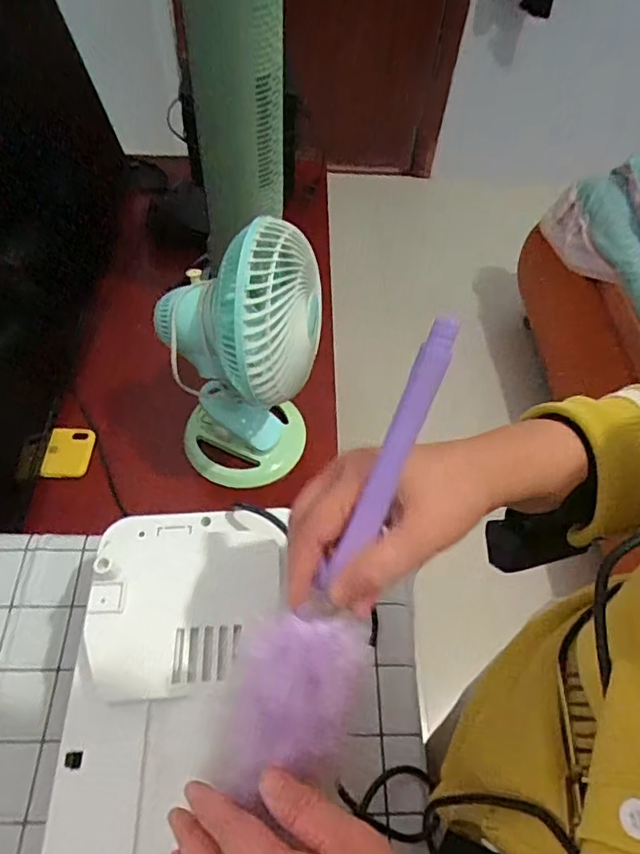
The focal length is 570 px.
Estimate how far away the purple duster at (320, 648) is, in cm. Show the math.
Edge pixels: (437, 319), (304, 776)
Real span ~ 25.4 cm
Span in pixels = sqrt((437 - 304)**2 + (776 - 319)**2) = 476 px
Depth = focal length * real span / span in pixels = 570 * 25.4 / 476 = 30.4 cm
